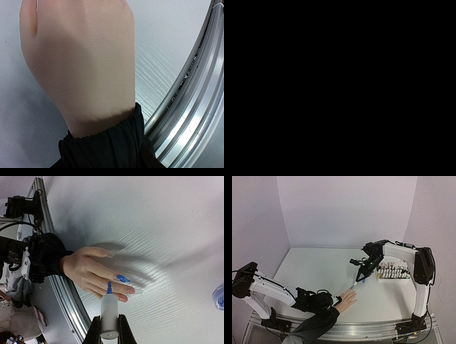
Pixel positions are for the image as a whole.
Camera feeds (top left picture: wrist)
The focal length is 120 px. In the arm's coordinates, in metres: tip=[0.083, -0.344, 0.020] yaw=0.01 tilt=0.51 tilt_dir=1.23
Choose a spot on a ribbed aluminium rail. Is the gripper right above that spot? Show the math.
Ribbed aluminium rail: pixel (189, 115)
Going straight down, the gripper lands at: (104, 134)
Gap right in the picture ≈ 0.100 m
Gap up in the picture ≈ 0.014 m
Picture right, in the arm's axes = (cos(yaw), sin(yaw)) = (cos(0.01), sin(0.01)) = (1.000, 0.010)
Picture up, in the arm's axes = (-sin(yaw), cos(yaw)) = (-0.010, 1.000)
Move = gap right × picture right + gap up × picture up = 0.100 × (1.000, 0.010) + 0.014 × (-0.010, 1.000) = (0.100, 0.015) m
Target = tip + move = (0.083, -0.344) + (0.100, 0.015) = (0.183, -0.329) m
Distance to move = √(0.100² + 0.015²) = 0.101 m
Lined up (within 0.02 m)? 0.101 ≥ 0.02, so no
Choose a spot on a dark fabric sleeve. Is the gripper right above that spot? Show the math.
Dark fabric sleeve: pixel (105, 147)
Going straight down, the gripper lands at: (104, 134)
Gap right in the picture ≈ -0.009 m
Gap up in the picture ≈ 0.019 m, after correcting for the viewing angle (in raw pixels, the point is below the landing spot)
Picture right, in the arm's axes = (cos(yaw), sin(yaw)) = (cos(0.01), sin(0.01)) = (1.000, 0.010)
Picture up, in the arm's axes = (-sin(yaw), cos(yaw)) = (-0.010, 1.000)
Move = gap right × picture right + gap up × picture up = -0.009 × (1.000, 0.010) + 0.019 × (-0.010, 1.000) = (-0.009, 0.019) m
Target = tip + move = (0.083, -0.344) + (-0.009, 0.019) = (0.074, -0.325) m
Distance to move = √((-0.009)² + 0.019²) = 0.021 m
Lined up (within 0.02 m)? 0.021 ≥ 0.02, so no
